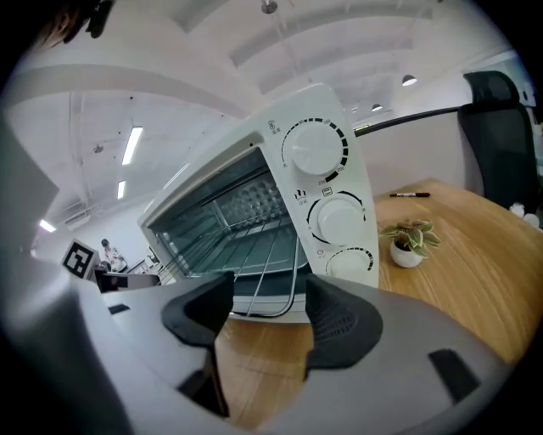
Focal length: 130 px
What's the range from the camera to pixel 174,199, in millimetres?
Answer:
It's 159 millimetres away.
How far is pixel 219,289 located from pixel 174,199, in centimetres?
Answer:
Just about 15.6 centimetres.
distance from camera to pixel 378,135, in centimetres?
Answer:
About 32.8 centimetres.
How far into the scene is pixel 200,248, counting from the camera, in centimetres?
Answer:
Pixel 200,248 sits about 34.2 centimetres away.
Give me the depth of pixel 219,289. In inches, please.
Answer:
2.8 inches or so.
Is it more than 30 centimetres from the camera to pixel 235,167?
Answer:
no
